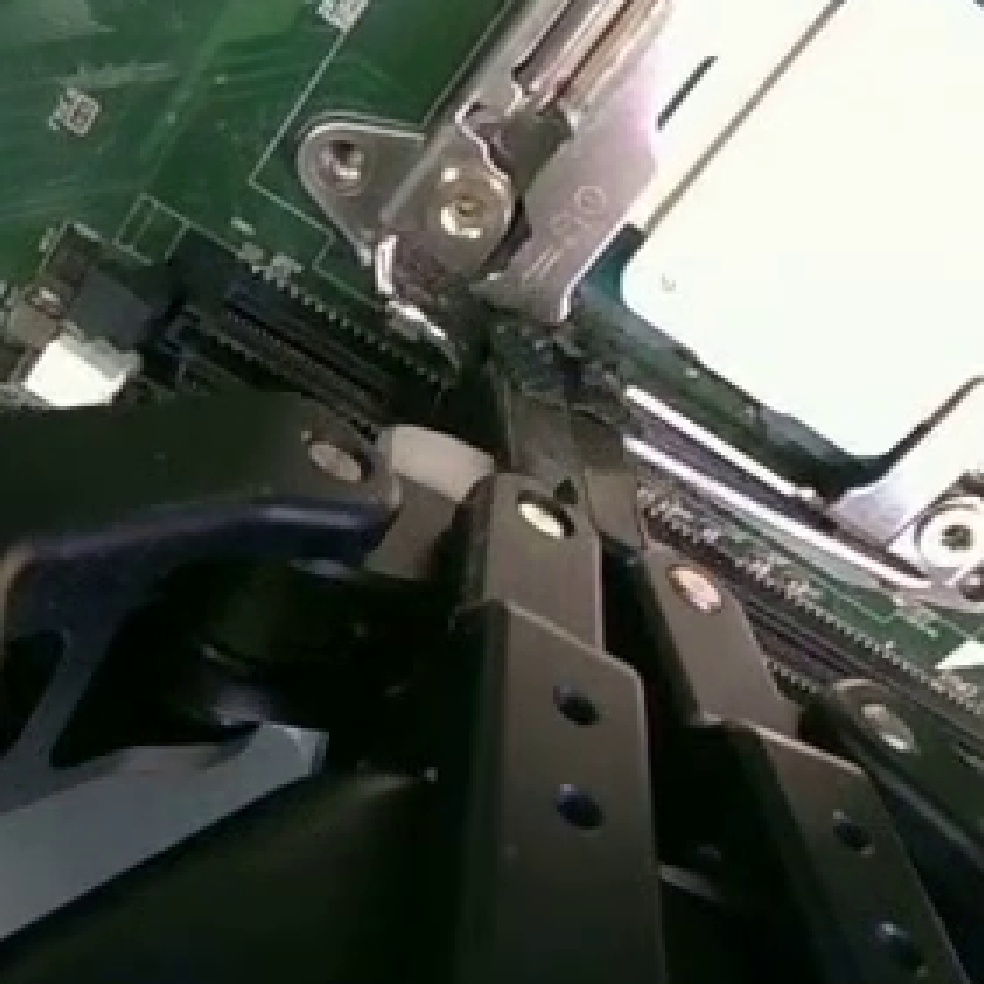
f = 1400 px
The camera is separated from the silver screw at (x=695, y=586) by 12 cm.
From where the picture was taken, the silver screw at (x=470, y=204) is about 14 cm away.
